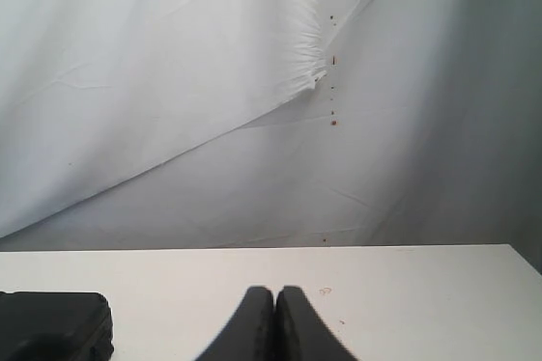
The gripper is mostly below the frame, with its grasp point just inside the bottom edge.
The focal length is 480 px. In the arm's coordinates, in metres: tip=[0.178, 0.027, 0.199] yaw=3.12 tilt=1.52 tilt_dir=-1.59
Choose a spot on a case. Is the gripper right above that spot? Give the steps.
Case: at (17, 352)
Going straight down, the gripper lands: below the picture
Offset right in the picture ≈ -0.219 m
Offset up in the picture ≈ 0.234 m
Picture right, in the arm's axes = (cos(yaw), sin(yaw)) = (cos(3.12), sin(3.12)) = (-1.000, 0.022)
Picture up, in the arm's axes = (-sin(yaw), cos(yaw)) = (-0.022, -1.000)
Move = offset right × picture right + offset up × picture up = -0.219 × (-1.000, 0.022) + 0.234 × (-0.022, -1.000) = (0.214, -0.239) m
Target = tip + move = (0.178, 0.027) + (0.214, -0.239) = (0.392, -0.212) m
Distance to move = √(0.214² + (-0.239)²) = 0.321 m
Lined up (within 0.02 m)? 0.321 ≥ 0.02, so no
